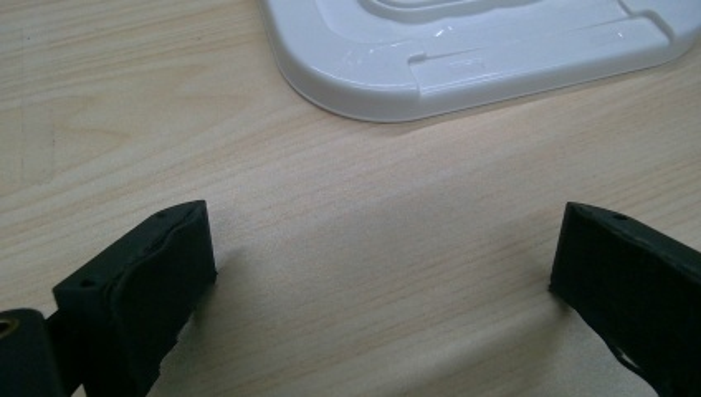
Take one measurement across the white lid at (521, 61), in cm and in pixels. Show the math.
Actual size ~ 14.4 cm
Endpoints: (275, 61), (670, 61)
Size in pixels = 670 - 275 = 395 px
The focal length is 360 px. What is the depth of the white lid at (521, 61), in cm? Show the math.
Depth = focal length * actual size / size in pixels = 360 * 14.4 / 395 = 13.1 cm
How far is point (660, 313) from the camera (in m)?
0.06
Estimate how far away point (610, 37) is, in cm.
12.5
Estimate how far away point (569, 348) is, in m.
0.09
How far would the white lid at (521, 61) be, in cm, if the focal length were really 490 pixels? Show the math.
Depth = focal length * actual size / size in pixels = 490 * 14.4 / 395 = 17.9 cm
